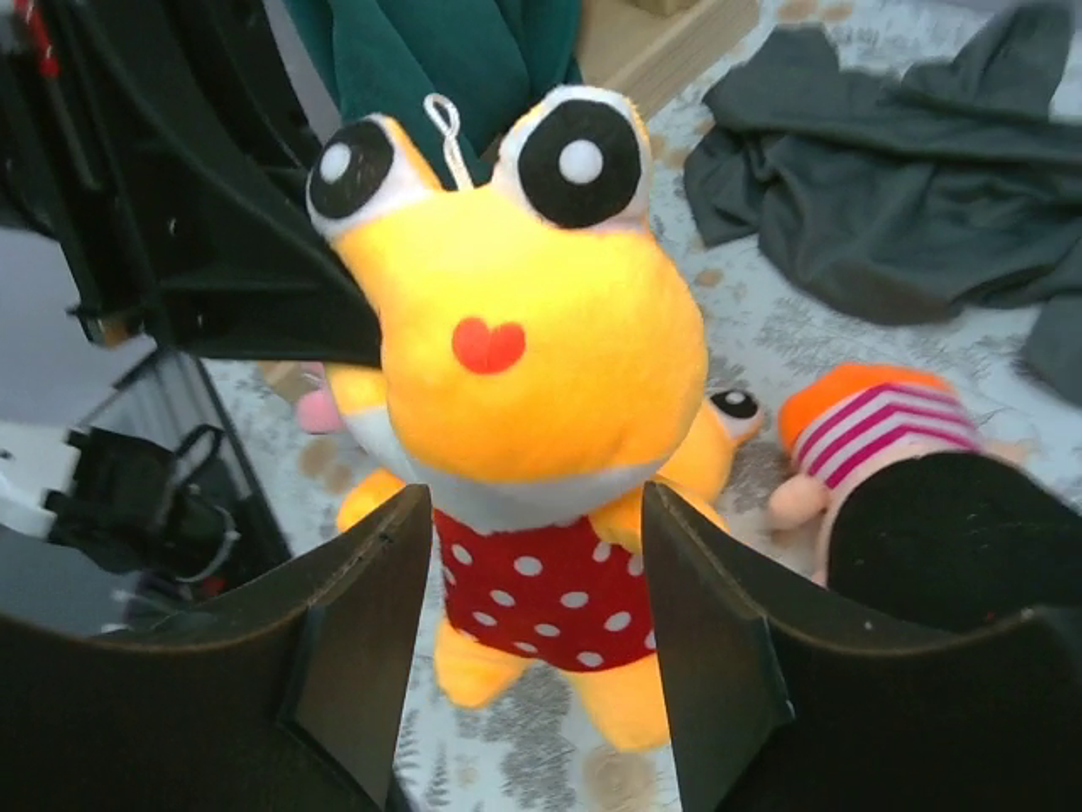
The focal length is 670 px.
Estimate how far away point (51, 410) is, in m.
0.742
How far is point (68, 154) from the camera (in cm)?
18.1
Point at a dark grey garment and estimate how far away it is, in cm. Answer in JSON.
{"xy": [915, 198], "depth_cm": 43.4}
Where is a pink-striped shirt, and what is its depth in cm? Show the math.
Position in the image: (888, 415)
Edges: (796, 452), (962, 409)
Size in pixels = √((962 - 796)² + (452 - 409)²) = 171 px
Real size ≈ 8.3 cm
Distance from the camera = focal length · real size / size in pixels = 670 · 8.3 / 171 = 32.5 cm
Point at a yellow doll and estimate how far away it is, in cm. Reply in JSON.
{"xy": [538, 388], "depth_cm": 14.9}
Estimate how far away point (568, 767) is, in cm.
37.2
